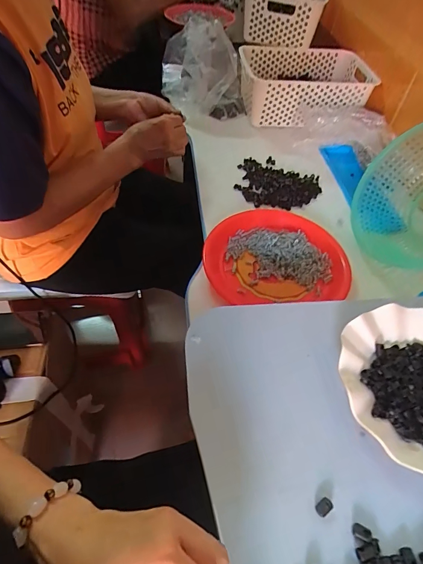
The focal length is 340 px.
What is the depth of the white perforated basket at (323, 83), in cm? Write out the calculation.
Edges: (240, 82), (381, 82)
Physical span ≈ 35.2 cm
Span in pixels = 381 − 240 = 141 px
Distance = focal length × physical span / span in pixels = 340 × 35.2 / 141 = 84.9 cm
